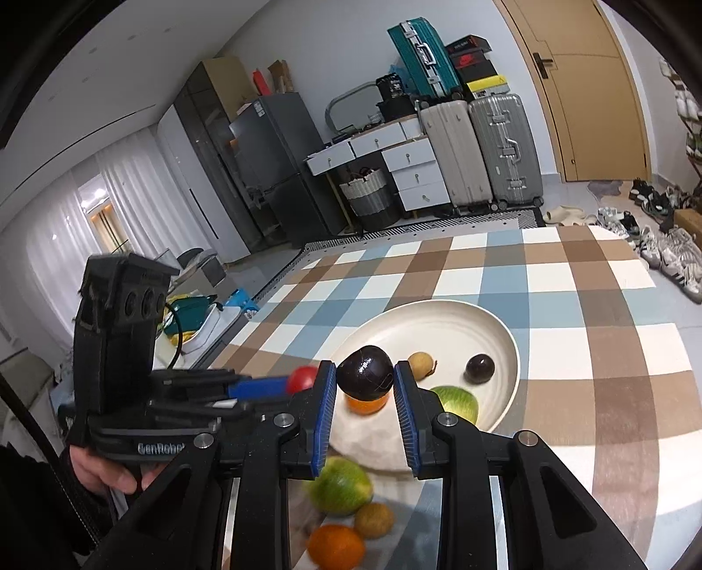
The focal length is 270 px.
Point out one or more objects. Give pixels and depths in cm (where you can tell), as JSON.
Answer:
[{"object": "dark purple fruit", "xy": [365, 373], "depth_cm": 12.4}, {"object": "plate", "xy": [505, 347], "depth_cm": 23.0}, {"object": "tomato", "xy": [303, 379]}]

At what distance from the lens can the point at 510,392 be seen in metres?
0.188

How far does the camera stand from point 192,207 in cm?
304.6

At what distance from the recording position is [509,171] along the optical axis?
1.381 meters

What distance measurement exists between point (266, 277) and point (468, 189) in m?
1.885

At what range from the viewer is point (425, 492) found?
169 millimetres

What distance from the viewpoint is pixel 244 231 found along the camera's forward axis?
303.3cm

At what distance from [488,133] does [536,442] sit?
5.852ft

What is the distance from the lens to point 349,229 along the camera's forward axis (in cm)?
239.4

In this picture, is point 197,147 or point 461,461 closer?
point 461,461

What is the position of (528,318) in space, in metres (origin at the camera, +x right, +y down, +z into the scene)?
(0.185, 0.017, 0.263)

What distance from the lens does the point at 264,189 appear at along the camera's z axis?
7.649 ft

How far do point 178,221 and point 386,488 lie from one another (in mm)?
4027

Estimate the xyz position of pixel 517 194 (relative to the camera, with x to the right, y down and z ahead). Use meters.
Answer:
(1.009, -0.714, 1.458)

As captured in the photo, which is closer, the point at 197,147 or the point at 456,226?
the point at 456,226

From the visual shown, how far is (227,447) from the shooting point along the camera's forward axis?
69 mm

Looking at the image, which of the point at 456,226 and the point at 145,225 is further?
the point at 145,225

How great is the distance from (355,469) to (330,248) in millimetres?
2207
